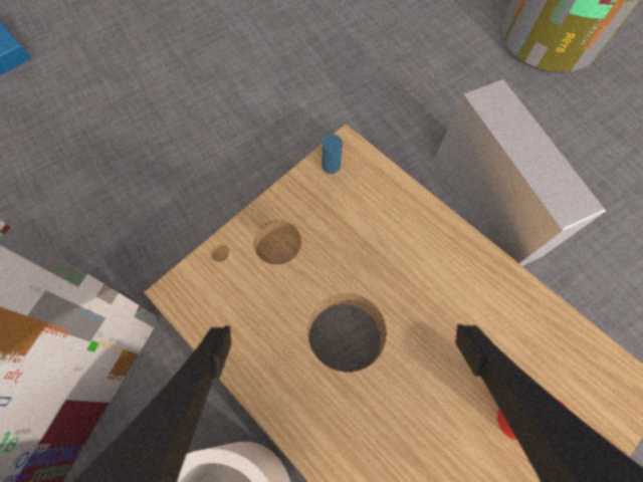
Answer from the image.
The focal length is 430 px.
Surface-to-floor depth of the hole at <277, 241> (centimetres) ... 1.9
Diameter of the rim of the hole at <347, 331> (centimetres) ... 4.0
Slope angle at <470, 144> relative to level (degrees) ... 90
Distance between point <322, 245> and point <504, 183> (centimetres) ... 10.1
